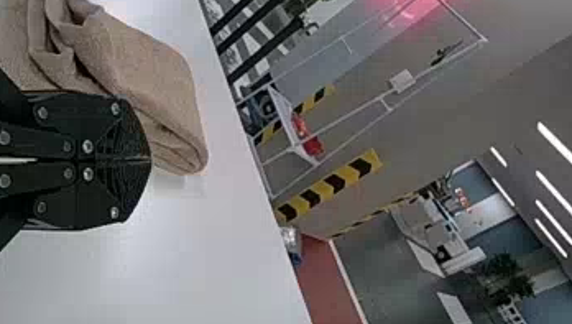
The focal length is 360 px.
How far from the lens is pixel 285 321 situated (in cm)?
38.7

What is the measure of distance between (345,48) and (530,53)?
3.566 feet

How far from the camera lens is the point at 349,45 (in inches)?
98.76

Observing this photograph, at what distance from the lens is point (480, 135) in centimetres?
233.2

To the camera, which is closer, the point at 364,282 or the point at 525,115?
the point at 525,115

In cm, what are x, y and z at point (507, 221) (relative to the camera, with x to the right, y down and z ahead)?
(716.1, 192.1, 1186.4)

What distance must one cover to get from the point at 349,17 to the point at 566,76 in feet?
4.54

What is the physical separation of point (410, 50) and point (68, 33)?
2244mm

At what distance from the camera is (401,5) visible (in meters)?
2.40

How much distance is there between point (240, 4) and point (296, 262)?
1583mm

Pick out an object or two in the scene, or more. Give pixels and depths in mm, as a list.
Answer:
- towel (143, 64): 374 mm

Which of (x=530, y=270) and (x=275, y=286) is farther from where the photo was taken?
(x=530, y=270)

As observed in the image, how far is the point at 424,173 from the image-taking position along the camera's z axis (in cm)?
251.7

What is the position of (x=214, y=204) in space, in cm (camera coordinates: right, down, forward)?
(-8.2, 4.8, 40.3)

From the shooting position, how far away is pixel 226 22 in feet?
7.00

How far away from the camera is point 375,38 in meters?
2.42

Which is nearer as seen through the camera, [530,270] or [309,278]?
[309,278]

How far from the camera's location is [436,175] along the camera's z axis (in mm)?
2597
